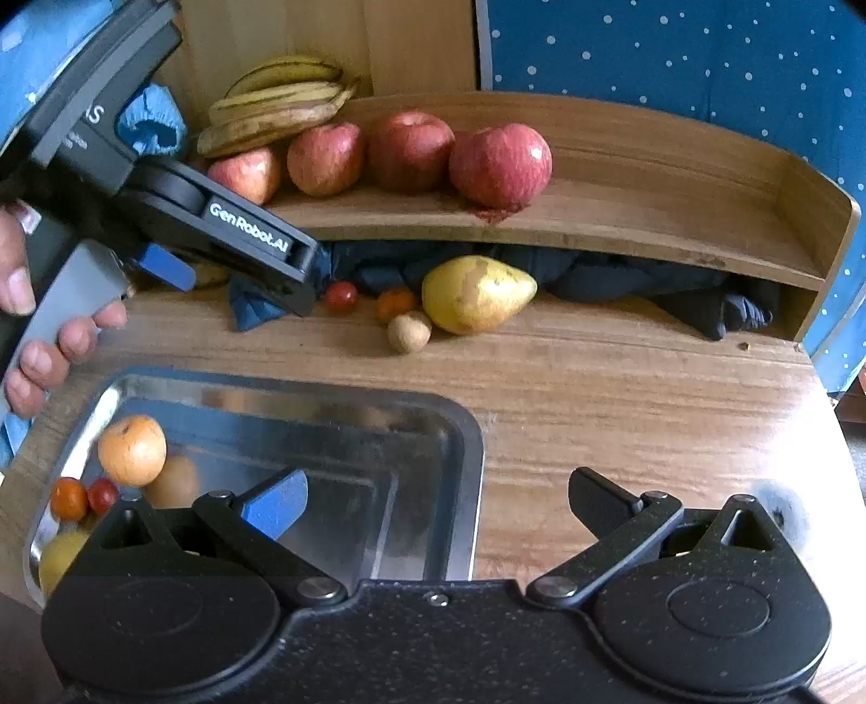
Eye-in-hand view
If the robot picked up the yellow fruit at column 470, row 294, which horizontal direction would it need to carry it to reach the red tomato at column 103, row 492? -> Left.
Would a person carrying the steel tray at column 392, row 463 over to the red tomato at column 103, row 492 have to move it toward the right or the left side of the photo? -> Left.
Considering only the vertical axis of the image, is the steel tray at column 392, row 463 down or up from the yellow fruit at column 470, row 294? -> Down.
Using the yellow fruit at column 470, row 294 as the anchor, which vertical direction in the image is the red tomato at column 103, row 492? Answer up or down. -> Down.
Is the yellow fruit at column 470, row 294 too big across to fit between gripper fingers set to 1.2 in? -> Yes.
